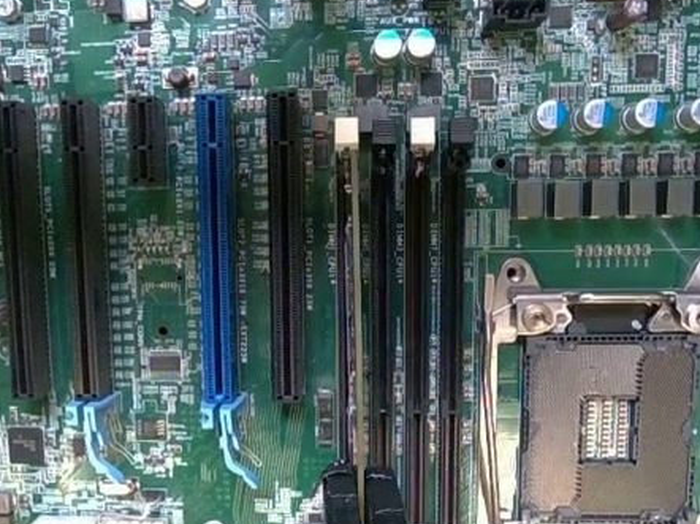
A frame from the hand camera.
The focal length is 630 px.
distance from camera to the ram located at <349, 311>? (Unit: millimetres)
Its depth is about 188 mm.
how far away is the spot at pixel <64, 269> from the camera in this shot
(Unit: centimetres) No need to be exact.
Around 19 cm.
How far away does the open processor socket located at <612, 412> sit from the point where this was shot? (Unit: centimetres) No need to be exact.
The camera is 19 cm from the open processor socket located at <612, 412>.
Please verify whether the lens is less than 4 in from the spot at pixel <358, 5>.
No.
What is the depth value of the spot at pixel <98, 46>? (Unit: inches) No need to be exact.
7 in from the camera.
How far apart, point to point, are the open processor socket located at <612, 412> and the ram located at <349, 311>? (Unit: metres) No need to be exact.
I'd say 0.08 m.
